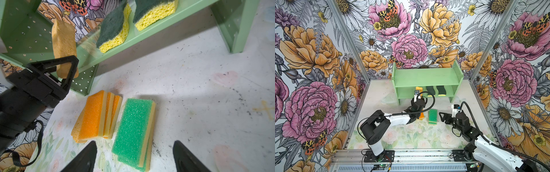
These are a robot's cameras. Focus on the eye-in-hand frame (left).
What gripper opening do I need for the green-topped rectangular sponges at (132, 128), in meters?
around 0.069 m
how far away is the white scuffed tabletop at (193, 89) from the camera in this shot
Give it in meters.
around 0.204 m
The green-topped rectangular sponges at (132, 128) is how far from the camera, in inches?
around 7.7 in
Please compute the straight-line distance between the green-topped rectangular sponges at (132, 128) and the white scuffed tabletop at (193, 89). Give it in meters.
around 0.148 m
